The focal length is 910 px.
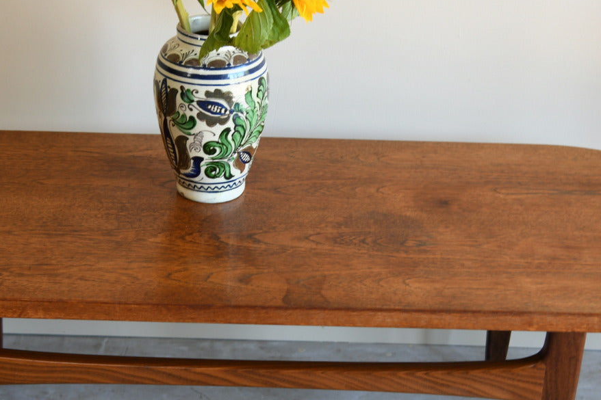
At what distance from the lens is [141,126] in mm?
1957

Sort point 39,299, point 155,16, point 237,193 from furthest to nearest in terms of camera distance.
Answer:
point 155,16 → point 237,193 → point 39,299

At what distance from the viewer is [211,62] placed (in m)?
1.43

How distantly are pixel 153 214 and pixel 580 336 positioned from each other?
0.70 meters

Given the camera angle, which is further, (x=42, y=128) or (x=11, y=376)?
(x=42, y=128)

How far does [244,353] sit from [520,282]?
0.91 m

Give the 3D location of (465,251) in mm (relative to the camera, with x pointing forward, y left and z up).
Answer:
(1429, -258, -81)

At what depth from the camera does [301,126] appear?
6.44 ft

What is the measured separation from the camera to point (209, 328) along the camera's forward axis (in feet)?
6.93

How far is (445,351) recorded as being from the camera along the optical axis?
2.13m

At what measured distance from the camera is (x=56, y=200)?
1530mm

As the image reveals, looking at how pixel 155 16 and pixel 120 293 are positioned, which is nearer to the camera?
pixel 120 293

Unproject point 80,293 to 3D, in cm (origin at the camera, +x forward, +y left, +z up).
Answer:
(126, 31, -13)

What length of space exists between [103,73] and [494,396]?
104 centimetres

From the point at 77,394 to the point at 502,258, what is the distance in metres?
1.01

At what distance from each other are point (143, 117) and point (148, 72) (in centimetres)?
10

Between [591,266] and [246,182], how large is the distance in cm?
60

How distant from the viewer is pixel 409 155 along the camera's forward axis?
5.77ft

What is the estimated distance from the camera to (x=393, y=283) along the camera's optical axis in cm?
133

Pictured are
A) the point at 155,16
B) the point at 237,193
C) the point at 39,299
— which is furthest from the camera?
the point at 155,16

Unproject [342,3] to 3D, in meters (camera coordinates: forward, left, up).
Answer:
(1.85, -0.08, 0.39)

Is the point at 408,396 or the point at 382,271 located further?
the point at 408,396

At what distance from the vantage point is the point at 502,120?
196 centimetres
